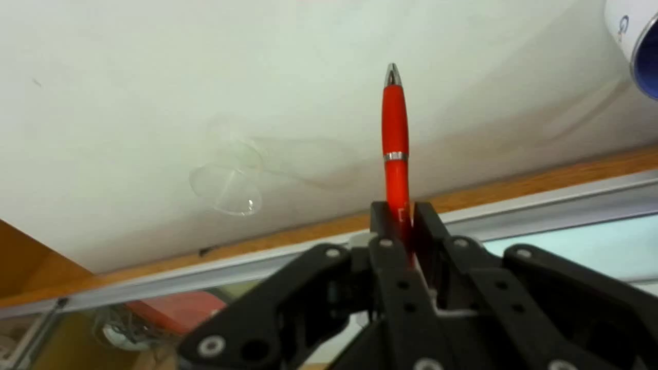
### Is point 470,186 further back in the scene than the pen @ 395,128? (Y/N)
Y.

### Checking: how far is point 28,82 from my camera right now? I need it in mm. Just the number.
498

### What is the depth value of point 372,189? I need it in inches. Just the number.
20.8

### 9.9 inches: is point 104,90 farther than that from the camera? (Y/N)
Y.

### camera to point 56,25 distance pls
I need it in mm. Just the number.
427

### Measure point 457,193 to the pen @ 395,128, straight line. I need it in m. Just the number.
0.257

